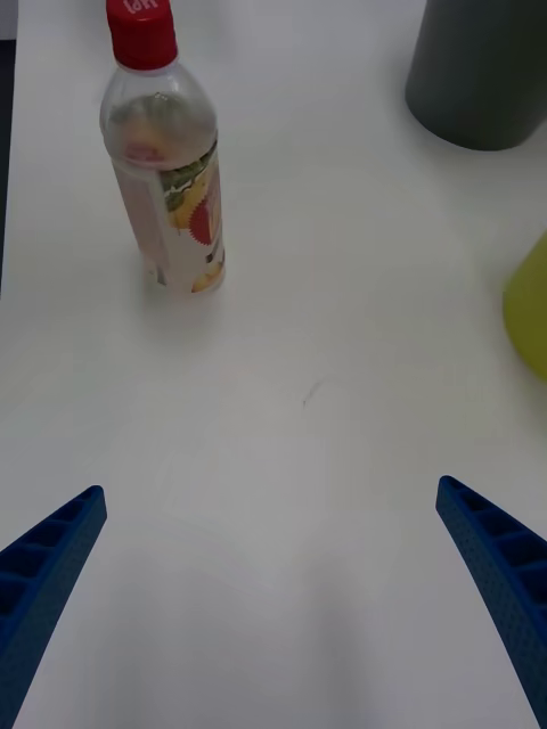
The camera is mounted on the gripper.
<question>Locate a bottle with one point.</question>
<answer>(166, 158)</answer>
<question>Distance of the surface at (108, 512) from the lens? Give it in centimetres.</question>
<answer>It's about 30.3 cm away.</answer>
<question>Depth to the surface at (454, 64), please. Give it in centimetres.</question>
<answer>It's 41.4 cm away.</answer>
